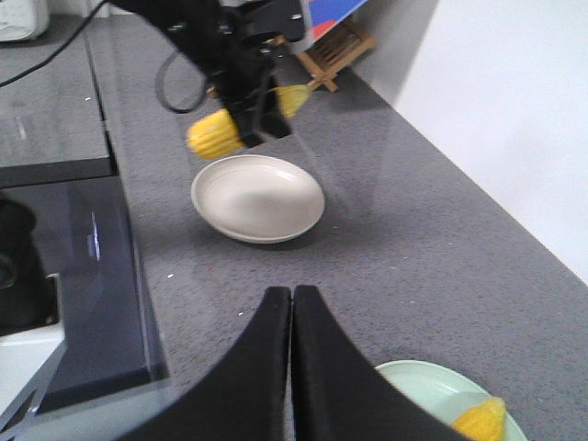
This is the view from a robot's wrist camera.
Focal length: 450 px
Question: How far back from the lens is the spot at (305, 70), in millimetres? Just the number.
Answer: 1068

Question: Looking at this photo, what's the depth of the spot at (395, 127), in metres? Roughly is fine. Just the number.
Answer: 0.94

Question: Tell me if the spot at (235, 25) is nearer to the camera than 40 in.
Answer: yes

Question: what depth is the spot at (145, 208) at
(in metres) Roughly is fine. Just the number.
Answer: 0.65

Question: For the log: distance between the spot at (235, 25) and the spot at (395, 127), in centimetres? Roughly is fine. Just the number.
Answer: 61

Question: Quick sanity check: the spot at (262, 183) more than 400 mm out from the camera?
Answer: yes

